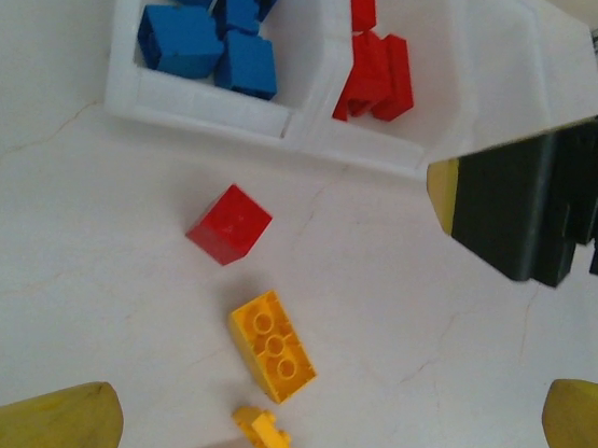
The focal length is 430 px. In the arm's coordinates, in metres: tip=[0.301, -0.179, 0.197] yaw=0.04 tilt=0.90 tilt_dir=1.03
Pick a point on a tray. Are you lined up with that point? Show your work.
Tray: pixel (199, 109)
Spot straight below the gripper: (152, 379)
Gap right in the image ≈ 0.004 m
Gap up in the image ≈ 0.152 m
Image right, in the arm's axes = (cos(yaw), sin(yaw)) = (cos(0.04), sin(0.04)) = (0.999, 0.040)
Image up, in the arm's axes = (-sin(yaw), cos(yaw)) = (-0.040, 0.999)
Move = gap right * image right + gap up * image up = 0.004 * (0.999, 0.040) + 0.152 * (-0.040, 0.999) = (-0.002, 0.152) m
Target = tip + move = (0.301, -0.179) + (-0.002, 0.152) = (0.299, -0.027) m
Distance to move = sqrt((-0.002)^2 + 0.152^2) = 0.152 m
Lined up (within 0.02 m)? 0.152 >= 0.02, so no
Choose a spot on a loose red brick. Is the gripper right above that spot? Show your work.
Loose red brick: pixel (228, 224)
Spot straight below the gripper: (152, 379)
Gap right in the image ≈ 0.026 m
Gap up in the image ≈ 0.085 m
Image right, in the arm's axes = (cos(yaw), sin(yaw)) = (cos(0.04), sin(0.04)) = (0.999, 0.040)
Image up, in the arm's axes = (-sin(yaw), cos(yaw)) = (-0.040, 0.999)
Move = gap right * image right + gap up * image up = 0.026 * (0.999, 0.040) + 0.085 * (-0.040, 0.999) = (0.023, 0.086) m
Target = tip + move = (0.301, -0.179) + (0.023, 0.086) = (0.324, -0.093) m
Distance to move = sqrt(0.023^2 + 0.086^2) = 0.089 m
Lined up (within 0.02 m)? 0.089 >= 0.02, so no
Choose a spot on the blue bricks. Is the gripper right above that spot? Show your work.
Blue bricks: pixel (210, 47)
Spot straight below the gripper: (152, 379)
Gap right in the image ≈ 0.009 m
Gap up in the image ≈ 0.198 m
Image right, in the arm's axes = (cos(yaw), sin(yaw)) = (cos(0.04), sin(0.04)) = (0.999, 0.040)
Image up, in the arm's axes = (-sin(yaw), cos(yaw)) = (-0.040, 0.999)
Move = gap right * image right + gap up * image up = 0.009 * (0.999, 0.040) + 0.198 * (-0.040, 0.999) = (0.001, 0.198) m
Target = tip + move = (0.301, -0.179) + (0.001, 0.198) = (0.302, 0.019) m
Distance to move = sqrt(0.001^2 + 0.198^2) = 0.198 m
Lined up (within 0.02 m)? 0.198 >= 0.02, so no
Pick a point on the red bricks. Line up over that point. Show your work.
Red bricks: pixel (377, 79)
Spot straight below the gripper: (152, 379)
Gap right in the image ≈ 0.140 m
Gap up in the image ≈ 0.224 m
Image right, in the arm's axes = (cos(yaw), sin(yaw)) = (cos(0.04), sin(0.04)) = (0.999, 0.040)
Image up, in the arm's axes = (-sin(yaw), cos(yaw)) = (-0.040, 0.999)
Move = gap right * image right + gap up * image up = 0.140 * (0.999, 0.040) + 0.224 * (-0.040, 0.999) = (0.131, 0.229) m
Target = tip + move = (0.301, -0.179) + (0.131, 0.229) = (0.432, 0.050) m
Distance to move = sqrt(0.131^2 + 0.229^2) = 0.264 m
Lined up before moving (within 0.02 m)? 0.264 >= 0.02, so no
